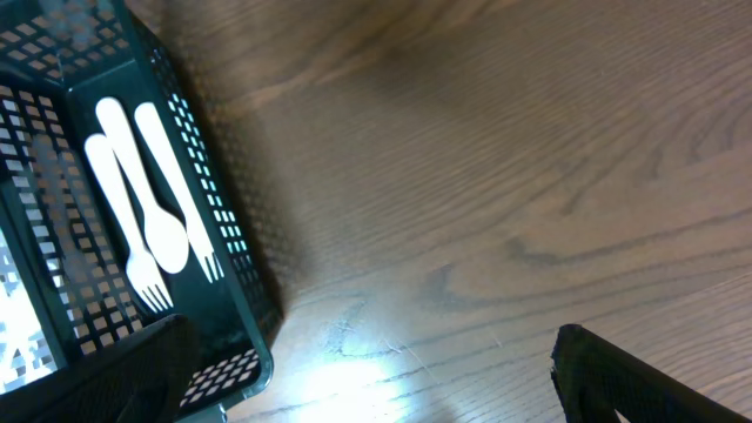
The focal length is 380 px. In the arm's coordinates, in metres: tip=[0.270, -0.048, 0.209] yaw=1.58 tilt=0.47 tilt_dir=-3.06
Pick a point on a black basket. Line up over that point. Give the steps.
Black basket: at (82, 54)
Spot straight below the gripper: (383, 263)
Offset right in the image ≈ -0.239 m
Offset up in the image ≈ 0.165 m
Image right, in the arm's axes = (cos(yaw), sin(yaw)) = (cos(1.58), sin(1.58)) = (-0.009, 1.000)
Image up, in the arm's axes = (-sin(yaw), cos(yaw)) = (-1.000, -0.009)
Move = offset right · image right + offset up · image up = -0.239 · (-0.009, 1.000) + 0.165 · (-1.000, -0.009) = (-0.163, -0.240) m
Goal = tip + move = (0.270, -0.048) + (-0.163, -0.240) = (0.107, -0.288) m
Length of the move = √((-0.163)² + (-0.240)²) = 0.290 m
Lined up already (within 0.02 m)? 0.290 ≥ 0.02, so no
